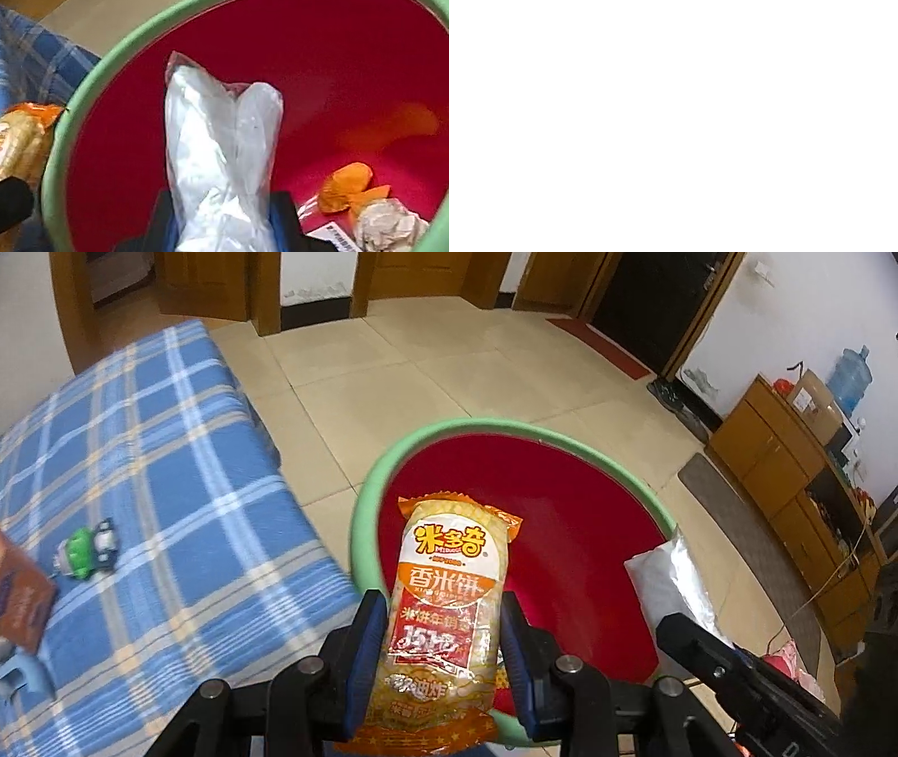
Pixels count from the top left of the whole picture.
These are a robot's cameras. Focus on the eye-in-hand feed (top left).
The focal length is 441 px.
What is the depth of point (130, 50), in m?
0.295
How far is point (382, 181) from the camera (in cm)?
39.9
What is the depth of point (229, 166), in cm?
11.0
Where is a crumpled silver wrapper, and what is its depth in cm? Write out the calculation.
Location: (221, 176)
Opposite edges: (169, 185), (269, 188)
Size in pixels = sqrt((269 - 169)^2 + (188 - 185)^2) = 100 px
Physical size ≈ 2.6 cm
Distance from the camera = focal length * physical size / size in pixels = 441 * 2.6 / 100 = 11.5 cm
